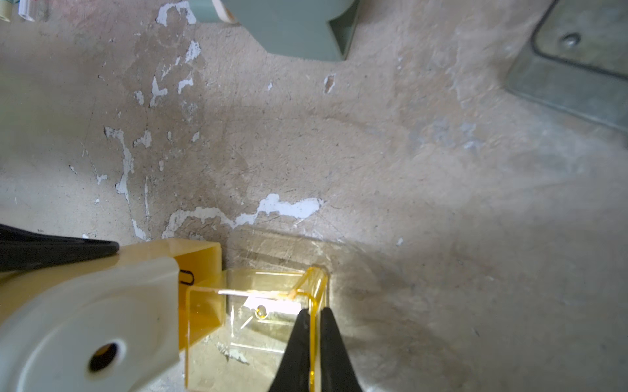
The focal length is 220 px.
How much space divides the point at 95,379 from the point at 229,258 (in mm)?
75

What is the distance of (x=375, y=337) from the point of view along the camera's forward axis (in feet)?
0.351

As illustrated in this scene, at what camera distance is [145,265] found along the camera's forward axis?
9.1 centimetres

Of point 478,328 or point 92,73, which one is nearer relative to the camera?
point 478,328

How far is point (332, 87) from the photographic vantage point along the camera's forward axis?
4.69 inches

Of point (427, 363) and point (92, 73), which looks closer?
point (427, 363)

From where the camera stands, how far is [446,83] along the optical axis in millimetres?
99

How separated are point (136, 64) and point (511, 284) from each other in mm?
283

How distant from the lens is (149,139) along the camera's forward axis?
0.176 m

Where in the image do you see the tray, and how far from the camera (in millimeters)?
[258,305], 130 millimeters

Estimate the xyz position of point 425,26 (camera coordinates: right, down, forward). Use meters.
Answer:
(0.053, -0.074, 0.103)

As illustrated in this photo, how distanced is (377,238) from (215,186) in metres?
0.108

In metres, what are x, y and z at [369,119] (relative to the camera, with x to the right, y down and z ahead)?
(0.029, -0.036, 0.111)

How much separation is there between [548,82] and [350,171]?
78 mm

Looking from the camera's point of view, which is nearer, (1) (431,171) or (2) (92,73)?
(1) (431,171)

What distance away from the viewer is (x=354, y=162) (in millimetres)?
113

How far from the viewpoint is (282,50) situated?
0.394 ft

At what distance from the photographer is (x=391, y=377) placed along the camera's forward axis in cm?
10.4
